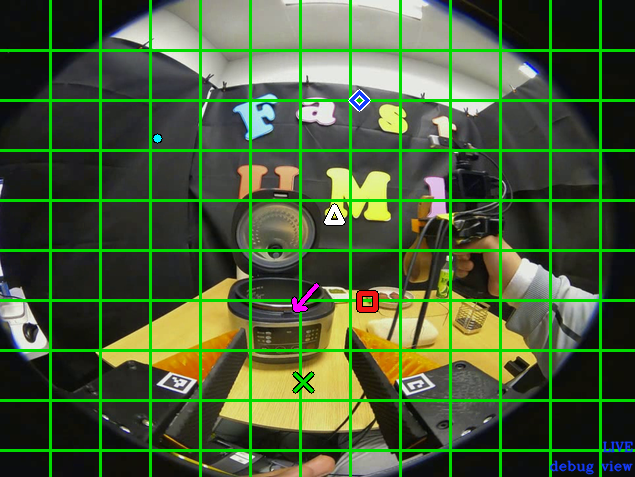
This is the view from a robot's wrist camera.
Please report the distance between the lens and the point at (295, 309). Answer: ~0.358 meters
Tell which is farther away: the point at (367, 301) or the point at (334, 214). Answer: The point at (334, 214)
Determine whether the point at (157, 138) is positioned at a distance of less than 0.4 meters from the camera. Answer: No
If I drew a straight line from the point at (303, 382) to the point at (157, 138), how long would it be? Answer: ~1.207 meters
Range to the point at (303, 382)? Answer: ~0.299 meters
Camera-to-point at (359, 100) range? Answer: ~0.992 meters
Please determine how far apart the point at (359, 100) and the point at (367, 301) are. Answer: ~1.240 meters
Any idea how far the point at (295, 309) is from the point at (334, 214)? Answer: ~0.758 meters
